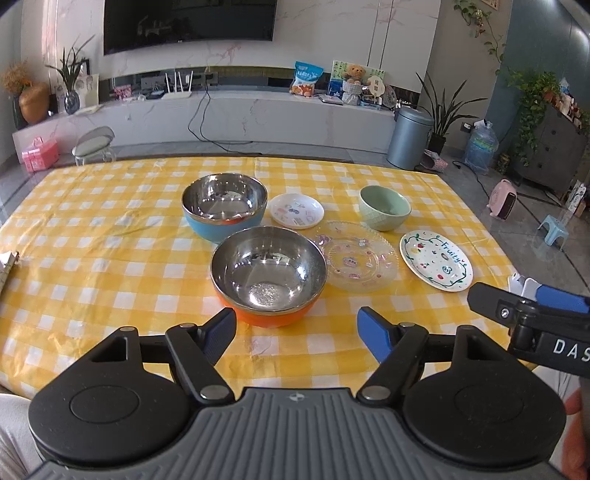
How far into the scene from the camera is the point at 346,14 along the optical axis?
4.518 feet

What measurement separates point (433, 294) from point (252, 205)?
12.52 inches

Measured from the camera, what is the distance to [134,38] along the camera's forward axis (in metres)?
1.222

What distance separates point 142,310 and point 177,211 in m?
0.215

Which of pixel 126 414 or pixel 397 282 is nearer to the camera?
pixel 126 414

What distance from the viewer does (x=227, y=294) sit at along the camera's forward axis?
0.290 m

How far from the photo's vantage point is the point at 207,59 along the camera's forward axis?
153.1 cm

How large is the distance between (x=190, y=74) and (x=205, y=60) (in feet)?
0.486

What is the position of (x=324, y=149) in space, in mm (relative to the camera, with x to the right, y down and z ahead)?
(196, -671, 1807)

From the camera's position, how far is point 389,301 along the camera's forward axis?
37.3cm

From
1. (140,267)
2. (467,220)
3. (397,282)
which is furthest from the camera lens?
(467,220)

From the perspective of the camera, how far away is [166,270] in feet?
1.199

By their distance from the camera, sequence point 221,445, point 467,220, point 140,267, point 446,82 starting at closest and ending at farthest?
point 221,445 → point 140,267 → point 467,220 → point 446,82

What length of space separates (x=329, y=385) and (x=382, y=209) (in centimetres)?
35.5

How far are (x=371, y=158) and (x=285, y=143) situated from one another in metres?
0.607

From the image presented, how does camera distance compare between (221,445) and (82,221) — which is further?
(82,221)

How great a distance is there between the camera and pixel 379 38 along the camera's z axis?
1.507m

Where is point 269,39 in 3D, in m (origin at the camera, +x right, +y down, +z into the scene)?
(-0.176, -1.358, 1.427)

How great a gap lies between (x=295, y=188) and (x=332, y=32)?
5.465 ft

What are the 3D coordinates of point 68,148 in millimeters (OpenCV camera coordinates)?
(-1773, -769, 1490)

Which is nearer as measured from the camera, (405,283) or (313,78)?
(405,283)

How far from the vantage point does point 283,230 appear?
34.7 centimetres

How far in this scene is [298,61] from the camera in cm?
162.1
